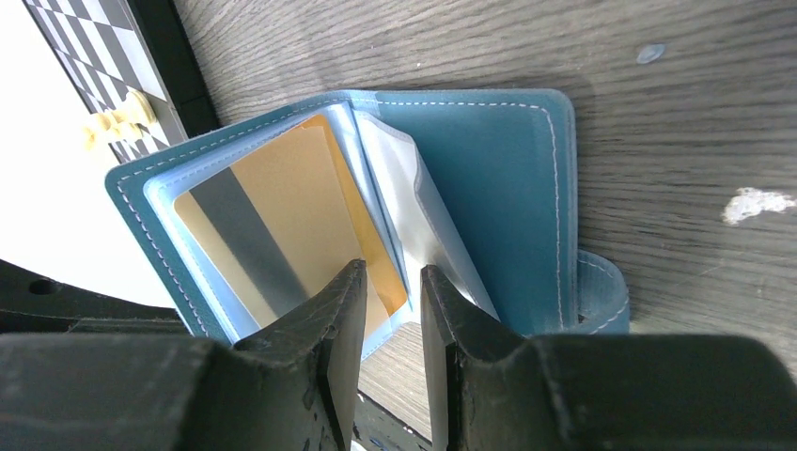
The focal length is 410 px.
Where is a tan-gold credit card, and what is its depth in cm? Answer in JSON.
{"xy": [274, 216], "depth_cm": 12.8}
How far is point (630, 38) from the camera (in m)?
0.072
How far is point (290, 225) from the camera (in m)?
0.132
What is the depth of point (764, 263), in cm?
7.5
